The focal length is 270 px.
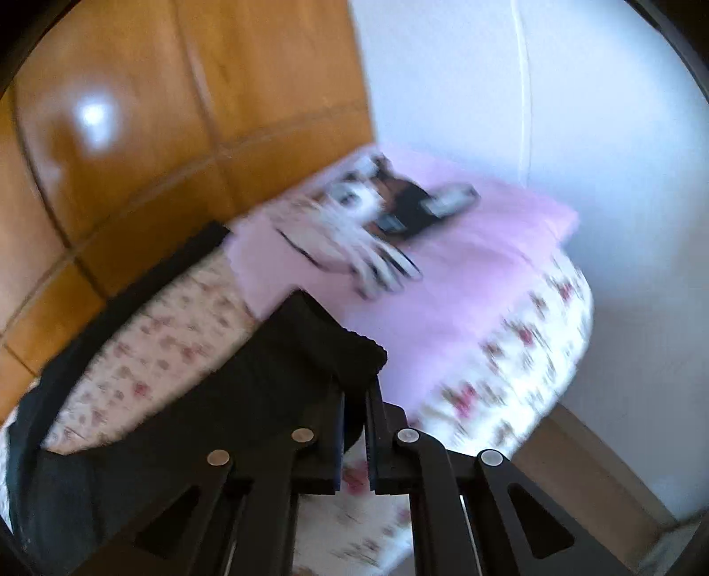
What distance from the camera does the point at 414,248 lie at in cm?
22.2

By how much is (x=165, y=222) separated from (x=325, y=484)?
596 mm

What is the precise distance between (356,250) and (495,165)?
1.243 ft

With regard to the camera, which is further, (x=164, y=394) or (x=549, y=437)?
(x=549, y=437)

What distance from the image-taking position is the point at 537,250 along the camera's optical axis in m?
0.196

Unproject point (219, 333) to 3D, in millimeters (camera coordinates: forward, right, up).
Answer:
(280, -149, -28)

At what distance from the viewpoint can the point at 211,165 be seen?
1.484ft

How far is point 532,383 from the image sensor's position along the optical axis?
0.579 ft

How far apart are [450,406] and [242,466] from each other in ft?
0.472

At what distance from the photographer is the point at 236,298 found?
31.6 centimetres

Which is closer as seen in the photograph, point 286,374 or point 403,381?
point 403,381

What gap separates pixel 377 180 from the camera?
31.9 centimetres

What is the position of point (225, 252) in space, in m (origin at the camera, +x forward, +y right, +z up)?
(0.395, -0.202, 0.090)

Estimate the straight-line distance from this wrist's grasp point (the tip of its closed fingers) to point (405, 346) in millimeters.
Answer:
52

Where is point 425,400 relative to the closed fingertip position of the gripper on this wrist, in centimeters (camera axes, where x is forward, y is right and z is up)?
(3.8, 4.7, -2.4)

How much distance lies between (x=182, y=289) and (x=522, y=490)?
444 millimetres

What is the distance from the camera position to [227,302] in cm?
31.5

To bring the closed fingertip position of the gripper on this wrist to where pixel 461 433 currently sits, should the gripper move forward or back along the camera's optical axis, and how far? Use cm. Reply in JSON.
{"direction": "forward", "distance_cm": 2.8}

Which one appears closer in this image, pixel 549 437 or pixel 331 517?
pixel 331 517

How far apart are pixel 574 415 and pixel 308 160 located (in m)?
0.915

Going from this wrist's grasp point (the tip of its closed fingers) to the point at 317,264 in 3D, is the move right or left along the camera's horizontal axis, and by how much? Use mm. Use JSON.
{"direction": "left", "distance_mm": 32}

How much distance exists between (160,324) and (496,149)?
621mm

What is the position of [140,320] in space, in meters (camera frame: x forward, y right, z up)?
(0.329, -0.328, -0.019)

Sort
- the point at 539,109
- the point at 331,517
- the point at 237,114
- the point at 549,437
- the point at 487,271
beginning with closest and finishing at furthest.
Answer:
the point at 331,517 → the point at 487,271 → the point at 539,109 → the point at 237,114 → the point at 549,437

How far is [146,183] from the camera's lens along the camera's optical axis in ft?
1.262

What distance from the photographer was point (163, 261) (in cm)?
41.7

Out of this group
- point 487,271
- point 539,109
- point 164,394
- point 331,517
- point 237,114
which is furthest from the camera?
point 237,114
